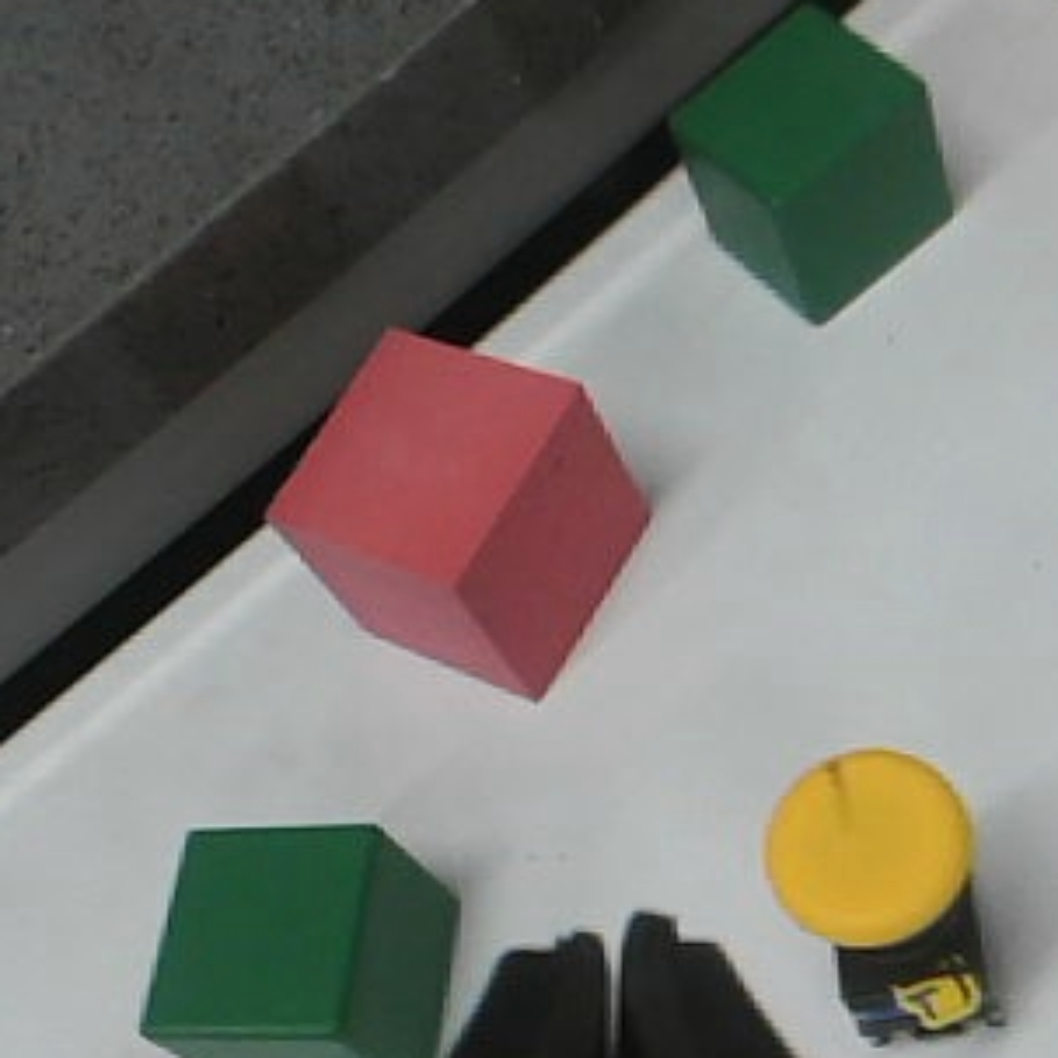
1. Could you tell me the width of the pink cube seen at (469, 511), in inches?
3.1 inches
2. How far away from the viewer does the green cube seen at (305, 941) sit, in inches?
14.4 inches
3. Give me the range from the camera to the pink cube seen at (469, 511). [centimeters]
39.3 centimeters
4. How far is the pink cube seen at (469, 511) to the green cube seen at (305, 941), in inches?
4.1 inches
